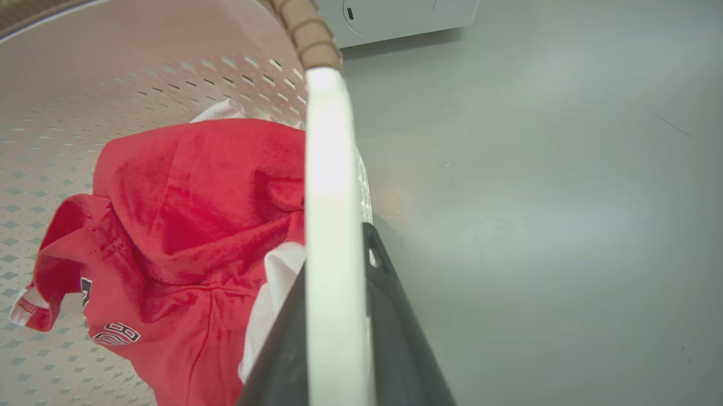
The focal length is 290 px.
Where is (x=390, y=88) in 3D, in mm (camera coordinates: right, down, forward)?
(41, -161, 418)

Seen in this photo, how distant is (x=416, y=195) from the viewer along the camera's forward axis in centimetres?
35.2

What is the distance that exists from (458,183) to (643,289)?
0.737ft

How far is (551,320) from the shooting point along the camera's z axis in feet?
1.016

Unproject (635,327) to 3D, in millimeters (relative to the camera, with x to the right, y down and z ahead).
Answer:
(286, 130, 282)

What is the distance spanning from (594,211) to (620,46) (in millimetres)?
204

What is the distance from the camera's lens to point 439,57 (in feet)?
1.339

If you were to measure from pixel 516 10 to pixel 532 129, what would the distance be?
16.7cm

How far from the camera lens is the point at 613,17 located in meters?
0.353

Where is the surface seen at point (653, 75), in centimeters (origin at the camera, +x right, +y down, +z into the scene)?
(33.8, -14.9, 32.9)

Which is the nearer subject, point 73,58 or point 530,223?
point 73,58

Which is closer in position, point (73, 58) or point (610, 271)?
point (73, 58)

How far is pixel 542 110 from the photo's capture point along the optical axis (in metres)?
0.357

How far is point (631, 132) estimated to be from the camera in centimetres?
32.4

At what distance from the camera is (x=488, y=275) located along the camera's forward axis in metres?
0.339

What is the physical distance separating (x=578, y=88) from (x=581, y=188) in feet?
0.402

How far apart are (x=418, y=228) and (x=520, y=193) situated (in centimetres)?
12.7

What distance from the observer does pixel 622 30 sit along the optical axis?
1.141 feet

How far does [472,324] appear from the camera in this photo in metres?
0.333

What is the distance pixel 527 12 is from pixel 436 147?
21.1cm

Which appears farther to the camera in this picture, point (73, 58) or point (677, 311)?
point (677, 311)
